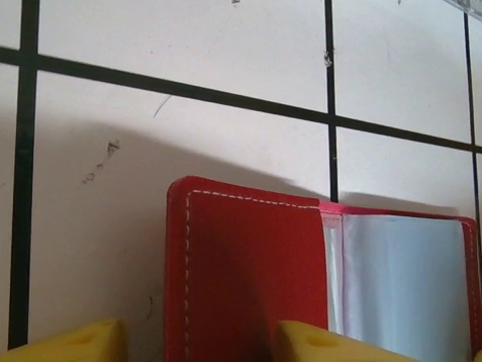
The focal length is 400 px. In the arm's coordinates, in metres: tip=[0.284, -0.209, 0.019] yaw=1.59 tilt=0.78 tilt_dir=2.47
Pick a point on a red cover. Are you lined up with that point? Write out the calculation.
Red cover: at (246, 247)
Where the gripper would land if it went straight down: (199, 339)
Error right in the image ≈ 0.006 m
Error up in the image ≈ 0.021 m
Image right, in the arm's axes = (cos(yaw), sin(yaw)) = (cos(1.59), sin(1.59)) = (-0.019, 1.000)
Image up, in the arm's axes = (-sin(yaw), cos(yaw)) = (-1.000, -0.019)
Move = error right · image right + error up · image up = 0.006 · (-0.019, 1.000) + 0.021 · (-1.000, -0.019) = (-0.021, 0.006) m
New position = tip + move = (0.284, -0.209) + (-0.021, 0.006) = (0.263, -0.203) m
Distance to move = √((-0.021)² + 0.006²) = 0.022 m
Lined up (within 0.02 m)? 0.022 ≥ 0.02, so no
